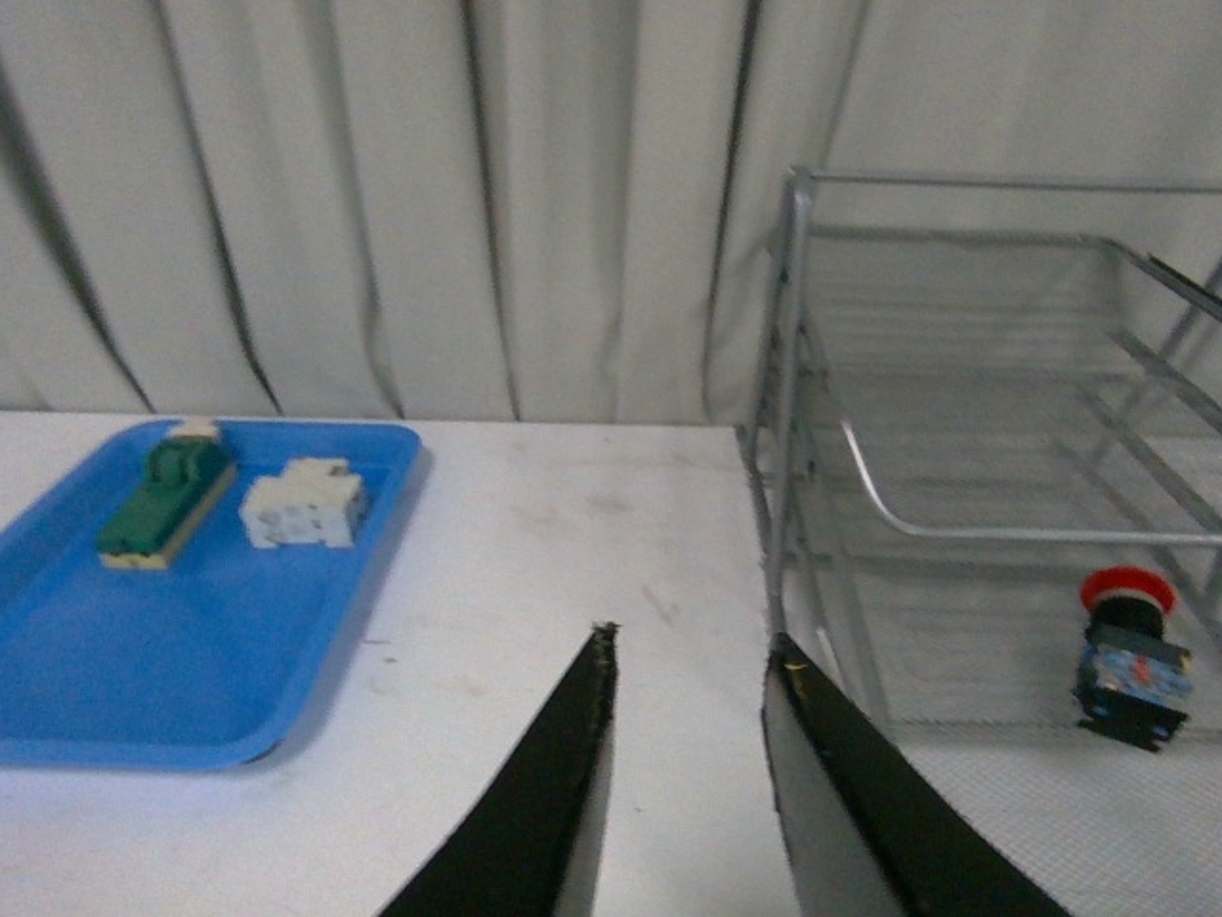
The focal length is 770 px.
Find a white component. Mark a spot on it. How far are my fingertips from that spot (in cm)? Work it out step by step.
Where the fingertips would meet: pixel (677, 630), depth ≈ 10.2 cm
White component: pixel (302, 505), depth ≈ 54.8 cm
Forward = object depth - fingertip depth = 54.8 - 10.2 = 44.6 cm
Right of the fingertips ≈ -23.1 cm
Down from the fingertips ≈ 0.4 cm
Total distance = √(forward² + right² + down²) = √(44.6² + (-23.1)² + 0.4²) = 50.2 cm
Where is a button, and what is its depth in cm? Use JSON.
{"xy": [1133, 650], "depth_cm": 32.9}
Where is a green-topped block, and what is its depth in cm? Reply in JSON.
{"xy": [170, 497], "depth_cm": 57.0}
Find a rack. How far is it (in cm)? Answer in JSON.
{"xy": [785, 384], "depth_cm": 46.1}
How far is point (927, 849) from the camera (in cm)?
6.4
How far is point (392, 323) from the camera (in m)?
0.64
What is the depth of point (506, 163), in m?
0.57
